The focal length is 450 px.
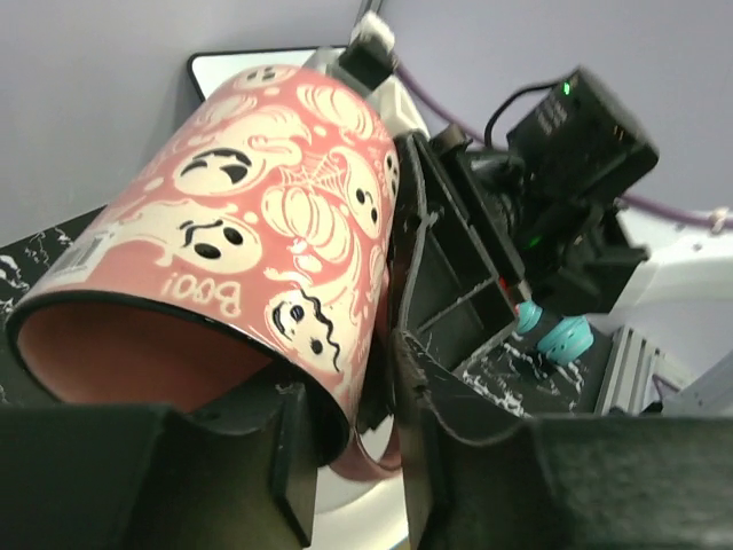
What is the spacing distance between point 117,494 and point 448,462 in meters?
0.049

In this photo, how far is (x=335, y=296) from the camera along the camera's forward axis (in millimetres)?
107

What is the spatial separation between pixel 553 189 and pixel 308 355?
0.208m

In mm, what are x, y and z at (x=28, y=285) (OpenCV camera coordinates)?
(-390, 8, 507)

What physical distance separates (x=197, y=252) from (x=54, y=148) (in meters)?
0.539

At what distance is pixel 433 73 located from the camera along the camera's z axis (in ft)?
2.687

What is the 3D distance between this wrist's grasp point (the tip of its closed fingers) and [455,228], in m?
0.077

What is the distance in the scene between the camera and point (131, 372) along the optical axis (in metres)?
0.124

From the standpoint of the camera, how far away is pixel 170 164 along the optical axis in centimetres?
11.2

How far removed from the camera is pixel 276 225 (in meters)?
0.103

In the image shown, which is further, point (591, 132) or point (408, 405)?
point (591, 132)

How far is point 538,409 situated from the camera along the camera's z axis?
2.169 ft

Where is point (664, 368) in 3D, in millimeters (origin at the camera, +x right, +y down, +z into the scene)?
(558, 168, 830)

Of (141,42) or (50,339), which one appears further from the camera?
(141,42)

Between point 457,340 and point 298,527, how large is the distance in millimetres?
109

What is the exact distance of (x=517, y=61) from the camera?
733mm

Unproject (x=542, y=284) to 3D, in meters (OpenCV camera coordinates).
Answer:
(0.113, 0.004, 0.288)

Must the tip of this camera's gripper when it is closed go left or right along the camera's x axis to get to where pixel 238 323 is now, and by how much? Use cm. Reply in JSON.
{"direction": "left", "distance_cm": 2.3}

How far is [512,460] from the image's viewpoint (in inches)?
1.78

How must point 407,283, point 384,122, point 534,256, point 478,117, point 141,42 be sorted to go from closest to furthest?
point 407,283 < point 384,122 < point 534,256 < point 141,42 < point 478,117

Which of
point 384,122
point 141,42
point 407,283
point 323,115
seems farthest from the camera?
point 141,42

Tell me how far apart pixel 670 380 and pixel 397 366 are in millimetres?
897

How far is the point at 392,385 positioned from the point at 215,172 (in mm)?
90

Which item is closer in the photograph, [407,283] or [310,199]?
[310,199]

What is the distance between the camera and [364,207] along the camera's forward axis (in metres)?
0.130

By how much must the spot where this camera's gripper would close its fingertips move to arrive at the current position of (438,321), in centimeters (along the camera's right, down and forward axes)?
(3.1, -0.2, 3.5)

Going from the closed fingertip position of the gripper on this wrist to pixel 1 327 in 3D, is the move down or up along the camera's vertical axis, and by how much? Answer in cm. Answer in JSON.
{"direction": "down", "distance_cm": 3.2}
